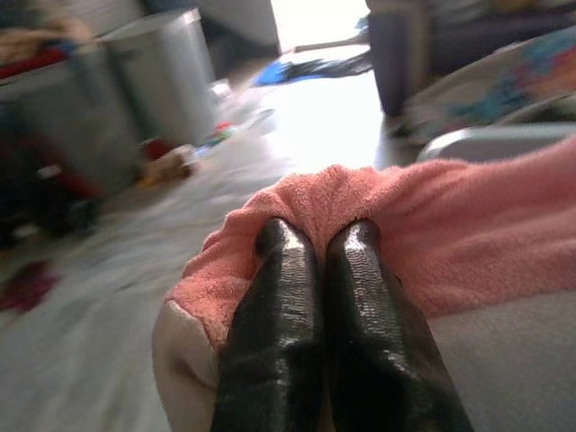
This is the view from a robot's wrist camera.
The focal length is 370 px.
Input: how far away is the spot at pixel (536, 76) from the camera in this shot
Output: 113 centimeters
Input: How far is the spot at pixel (436, 270) from where the picture was taken?
Output: 10 centimeters
Input: From this vantage point, how far off is the spot at pixel (427, 242)?
Output: 11 centimeters
Input: I'd like the distance from the camera to the spot at pixel (56, 400).
Output: 92 centimeters
Input: Based on this photo, what's the distance between the spot at pixel (436, 270) and the spot at pixel (536, 76)?
Output: 133 centimeters
Input: Which of the two, the spot at pixel (208, 247) or the spot at pixel (534, 70), is further from the camera?
Output: the spot at pixel (534, 70)
